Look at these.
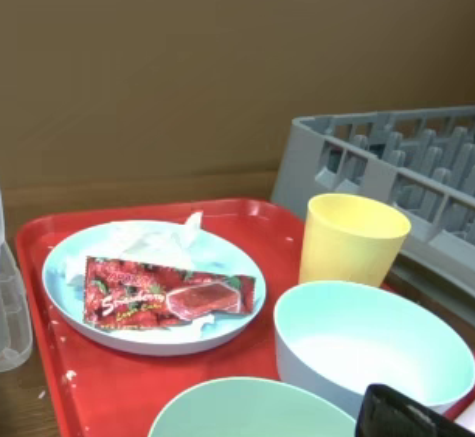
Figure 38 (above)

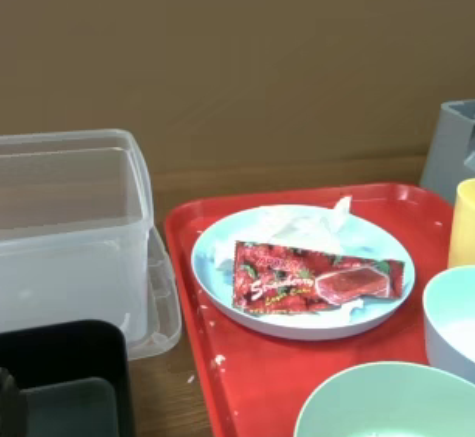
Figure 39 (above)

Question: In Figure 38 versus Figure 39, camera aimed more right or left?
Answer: Right

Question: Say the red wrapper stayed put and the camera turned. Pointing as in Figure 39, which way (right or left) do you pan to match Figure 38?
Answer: Right

